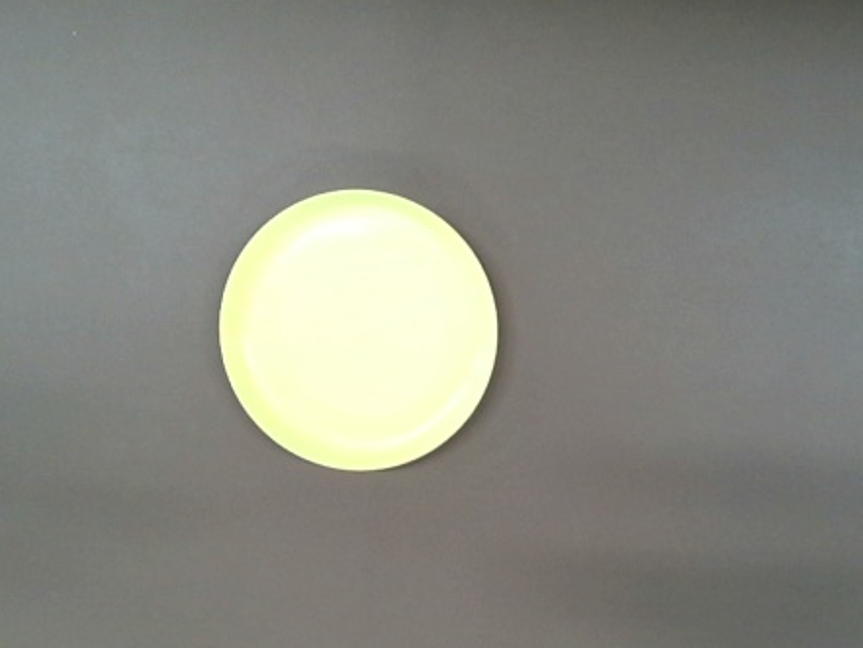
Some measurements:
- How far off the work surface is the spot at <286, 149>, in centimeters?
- Its height is 0cm.
